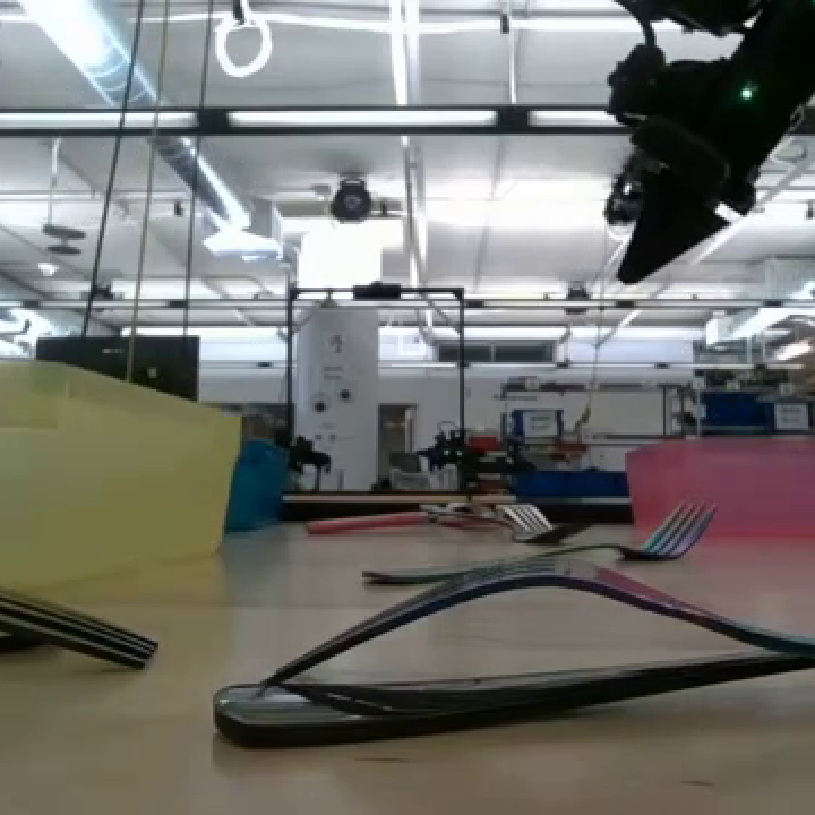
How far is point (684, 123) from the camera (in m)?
0.41
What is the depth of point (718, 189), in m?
0.41
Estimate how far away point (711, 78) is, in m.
0.46
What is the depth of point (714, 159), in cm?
40.3
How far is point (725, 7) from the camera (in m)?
0.46
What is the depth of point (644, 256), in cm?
49.9
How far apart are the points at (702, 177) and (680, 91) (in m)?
0.10
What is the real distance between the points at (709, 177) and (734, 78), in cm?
9.5
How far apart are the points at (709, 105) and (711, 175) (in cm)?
8.8
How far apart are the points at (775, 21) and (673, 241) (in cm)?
13.6
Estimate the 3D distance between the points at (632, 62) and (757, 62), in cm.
7.3
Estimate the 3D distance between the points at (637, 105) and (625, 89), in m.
0.02
